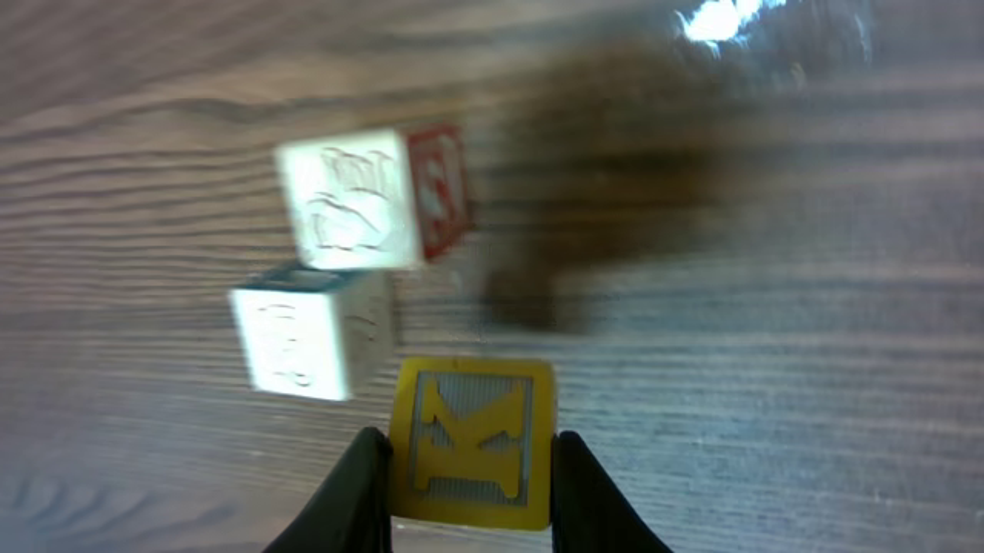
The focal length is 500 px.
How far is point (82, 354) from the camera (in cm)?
21.0
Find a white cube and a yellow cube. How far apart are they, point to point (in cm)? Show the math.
White cube: pixel (312, 314), depth: about 12.4 cm
Yellow cube: pixel (472, 424), depth: about 9.2 cm
Offset in the image plane: about 4.4 cm
Depth offset = 12.4 - 9.2 = 3.2 cm
Total distance = sqrt(offset in the image plane^2 + depth offset^2) = sqrt(4.4^2 + 3.2^2) = 5.4 cm
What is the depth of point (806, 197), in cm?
10.9
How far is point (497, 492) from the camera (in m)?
0.086
